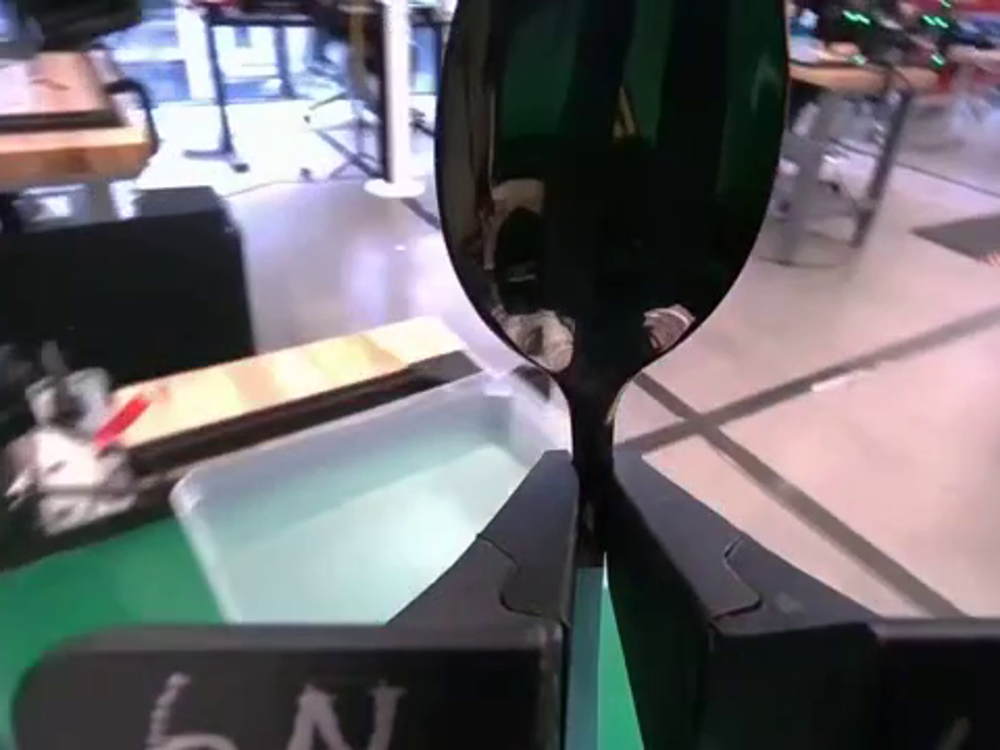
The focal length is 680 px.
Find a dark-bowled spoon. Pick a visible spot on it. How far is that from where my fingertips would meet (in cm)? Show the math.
Where the fingertips would meet: at (603, 488), depth ≈ 10.9 cm
Dark-bowled spoon: at (609, 123), depth ≈ 8.3 cm
Forward = object depth − fingertip depth = 8.3 − 10.9 = -2.6 cm
Right of the fingertips ≈ -0.2 cm
Down from the fingertips ≈ -4.9 cm
Total distance = √(forward² + right² + down²) = √((-2.6)² + (-0.2)² + (-4.9)²) = 5.6 cm
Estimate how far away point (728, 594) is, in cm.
6.3
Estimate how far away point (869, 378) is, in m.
2.276
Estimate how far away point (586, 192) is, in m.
0.086
